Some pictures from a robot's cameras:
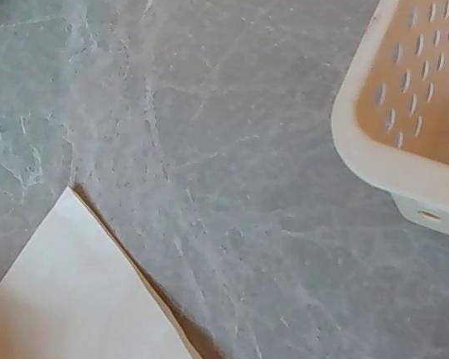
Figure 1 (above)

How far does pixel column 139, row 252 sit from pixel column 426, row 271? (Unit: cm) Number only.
12.4

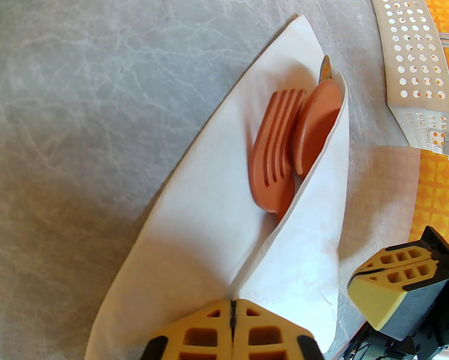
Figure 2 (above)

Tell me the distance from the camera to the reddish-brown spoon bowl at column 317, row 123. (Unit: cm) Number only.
8.6

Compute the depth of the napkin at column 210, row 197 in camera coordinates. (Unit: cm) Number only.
7.9

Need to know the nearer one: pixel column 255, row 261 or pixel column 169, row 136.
pixel column 169, row 136

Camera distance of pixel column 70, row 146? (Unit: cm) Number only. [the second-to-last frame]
28.8

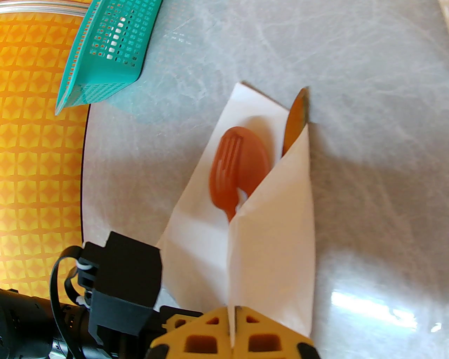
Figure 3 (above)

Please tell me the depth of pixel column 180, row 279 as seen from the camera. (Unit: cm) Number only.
22.1

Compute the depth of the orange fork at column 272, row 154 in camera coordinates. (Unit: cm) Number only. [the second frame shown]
8.7

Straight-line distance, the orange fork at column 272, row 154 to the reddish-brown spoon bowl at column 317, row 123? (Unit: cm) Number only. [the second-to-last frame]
2.3

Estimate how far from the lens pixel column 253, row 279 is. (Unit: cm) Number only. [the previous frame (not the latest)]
9.3

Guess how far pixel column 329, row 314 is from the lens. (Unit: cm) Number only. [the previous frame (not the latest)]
14.1

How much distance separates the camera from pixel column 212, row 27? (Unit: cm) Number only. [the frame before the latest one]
6.8

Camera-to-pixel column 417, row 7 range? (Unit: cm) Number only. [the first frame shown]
16.0

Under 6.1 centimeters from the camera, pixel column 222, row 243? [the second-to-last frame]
no

